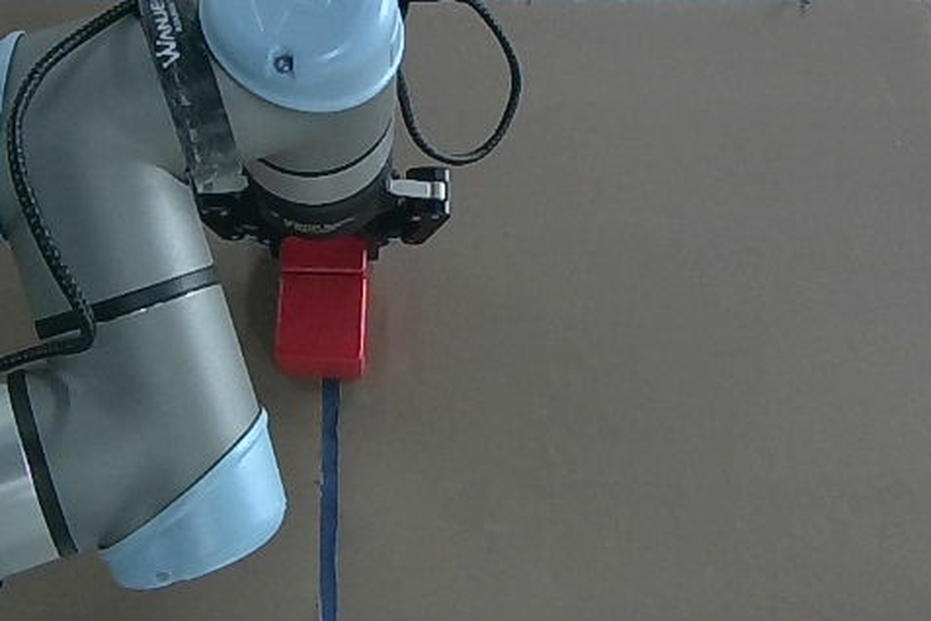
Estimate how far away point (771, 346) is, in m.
0.819
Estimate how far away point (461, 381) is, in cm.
80.5
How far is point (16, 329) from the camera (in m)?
0.817
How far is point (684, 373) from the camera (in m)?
0.811
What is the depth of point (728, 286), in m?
0.828
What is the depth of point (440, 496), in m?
0.784
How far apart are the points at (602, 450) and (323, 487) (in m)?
0.163
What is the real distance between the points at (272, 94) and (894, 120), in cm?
50.6
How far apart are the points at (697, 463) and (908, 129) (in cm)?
25.7
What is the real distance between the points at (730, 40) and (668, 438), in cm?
26.6
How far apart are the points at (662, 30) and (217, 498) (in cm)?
49.8
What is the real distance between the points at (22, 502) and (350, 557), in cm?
31.1
